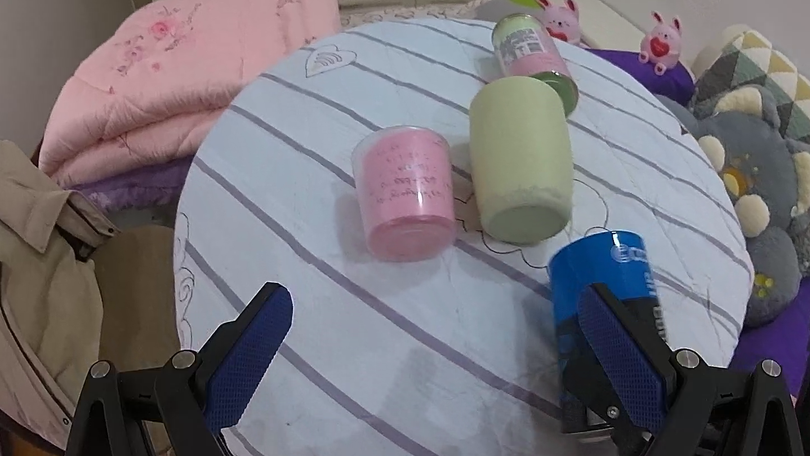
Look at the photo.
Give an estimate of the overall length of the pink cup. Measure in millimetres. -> In the real world, the longest dimension of the pink cup is about 87 millimetres.
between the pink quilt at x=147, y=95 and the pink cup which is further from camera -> Depth comparison of the pink quilt at x=147, y=95 and the pink cup: the farther is the pink quilt.
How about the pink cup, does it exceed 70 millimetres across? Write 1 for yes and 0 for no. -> 0
